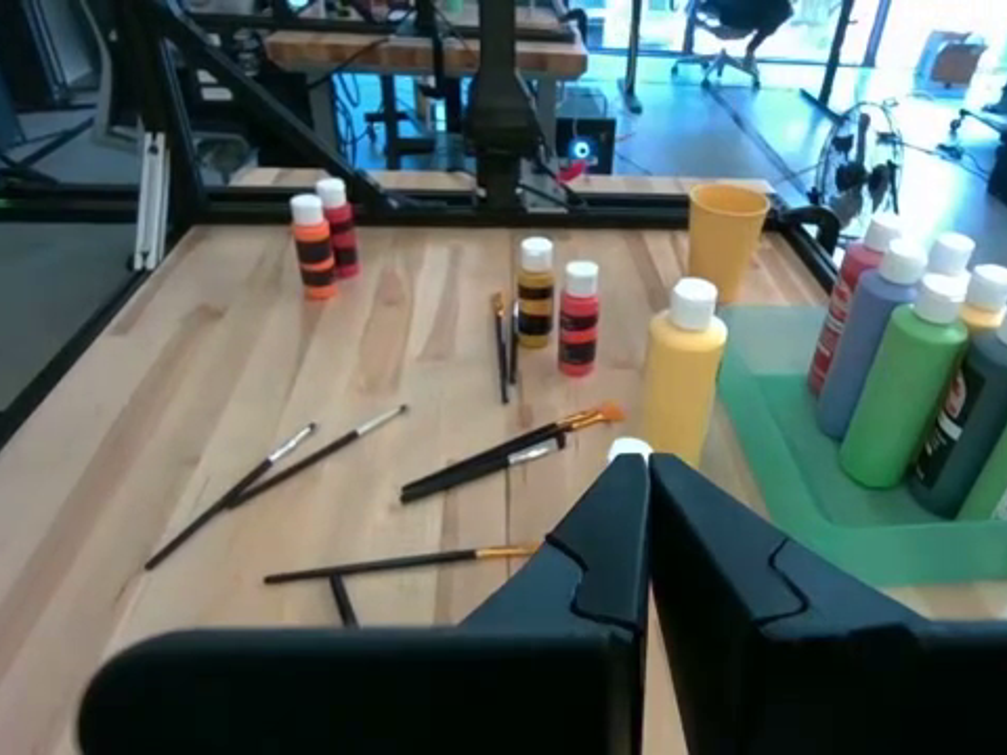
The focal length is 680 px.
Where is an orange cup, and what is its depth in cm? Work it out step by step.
Pixel: (724, 221)
Opposite edges: (688, 235), (757, 247)
Apparent span = sqrt((757 - 688)^2 + (247 - 235)^2) = 70 px
Physical span ≈ 6.9 cm
Depth = focal length * physical span / apparent span = 680 * 6.9 / 70 = 67.0 cm
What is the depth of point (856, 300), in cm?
49.7
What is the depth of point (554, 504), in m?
0.47
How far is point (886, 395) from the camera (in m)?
0.47
